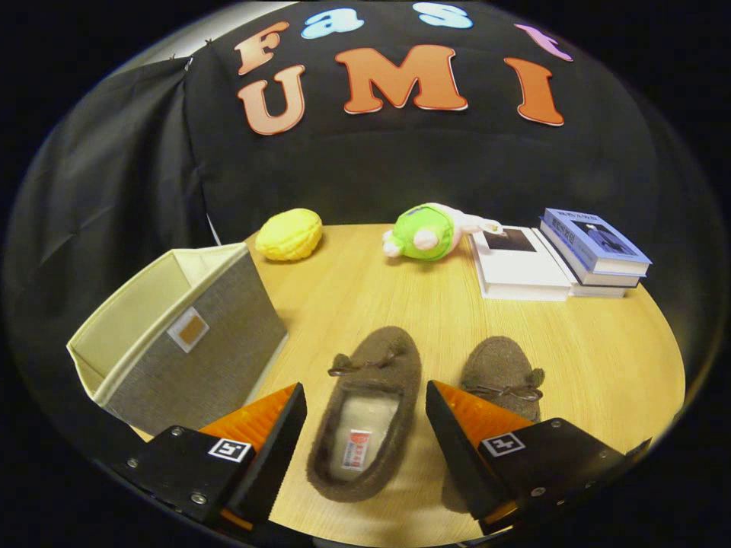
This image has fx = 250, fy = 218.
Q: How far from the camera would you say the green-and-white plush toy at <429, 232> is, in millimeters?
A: I'd estimate 406mm.
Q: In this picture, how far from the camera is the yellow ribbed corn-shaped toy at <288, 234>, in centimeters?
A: 52.5cm from the camera.
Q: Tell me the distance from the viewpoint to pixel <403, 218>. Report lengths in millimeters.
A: Maybe 465mm.
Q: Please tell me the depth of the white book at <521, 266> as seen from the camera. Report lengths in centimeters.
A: About 38.3cm from the camera.
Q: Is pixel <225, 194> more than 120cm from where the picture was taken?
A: no
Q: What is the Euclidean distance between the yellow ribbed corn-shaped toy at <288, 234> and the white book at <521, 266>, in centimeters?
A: My estimate is 47.2cm.
